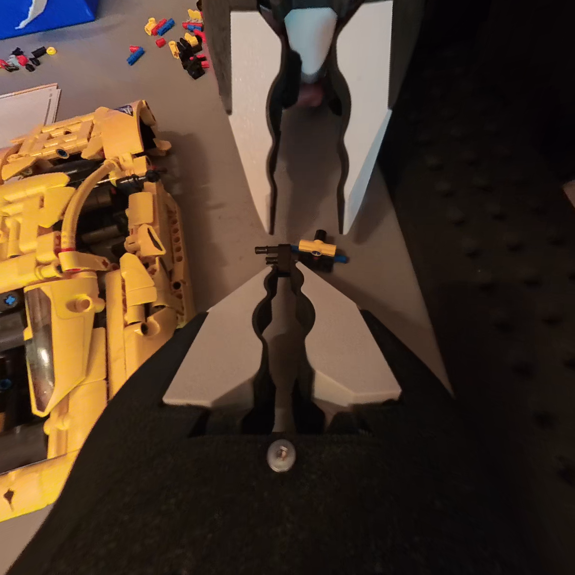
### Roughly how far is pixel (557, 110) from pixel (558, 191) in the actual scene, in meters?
~0.056 meters

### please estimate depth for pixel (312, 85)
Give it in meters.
~0.164 meters

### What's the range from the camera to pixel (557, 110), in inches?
~6.1 inches

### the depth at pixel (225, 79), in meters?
~0.120 meters

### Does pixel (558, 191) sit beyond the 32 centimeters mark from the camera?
no

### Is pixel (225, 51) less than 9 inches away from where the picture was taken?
yes

